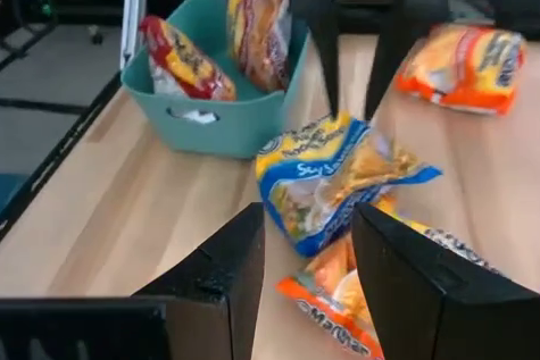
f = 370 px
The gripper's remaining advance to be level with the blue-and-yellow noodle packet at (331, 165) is 16.8 centimeters.
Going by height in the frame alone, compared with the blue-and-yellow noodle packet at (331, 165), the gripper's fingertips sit lower.
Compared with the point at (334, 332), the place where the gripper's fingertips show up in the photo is higher.
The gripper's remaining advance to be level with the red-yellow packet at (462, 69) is 29.6 centimeters.
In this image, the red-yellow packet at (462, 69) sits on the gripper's right.
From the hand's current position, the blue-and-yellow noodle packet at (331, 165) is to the right.
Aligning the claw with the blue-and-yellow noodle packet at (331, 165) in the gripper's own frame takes 2.7 centimeters to the right and 4.6 centimeters down.
